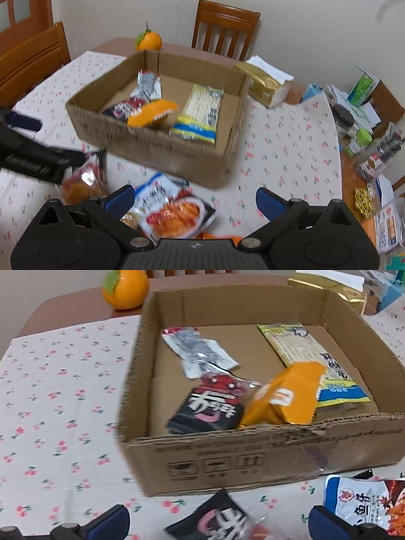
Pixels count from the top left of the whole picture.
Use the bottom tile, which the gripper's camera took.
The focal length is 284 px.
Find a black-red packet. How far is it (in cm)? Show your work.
Location: (211, 408)
Edges: (188, 394), (239, 422)
Span in the image = √((239 − 188)² + (422 − 394)²) = 58 px
Actual span ≈ 5.4 cm
Distance from the camera = focal length × actual span / span in the image = 284 × 5.4 / 58 = 26.4 cm
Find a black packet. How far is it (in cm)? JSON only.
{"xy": [219, 532], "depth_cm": 20.1}
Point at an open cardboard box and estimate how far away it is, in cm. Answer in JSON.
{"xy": [276, 451], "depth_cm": 19.8}
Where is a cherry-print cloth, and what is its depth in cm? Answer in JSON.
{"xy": [32, 413], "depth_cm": 29.0}
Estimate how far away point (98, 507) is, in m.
0.226
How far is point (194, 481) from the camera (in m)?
0.217
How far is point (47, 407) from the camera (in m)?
0.295
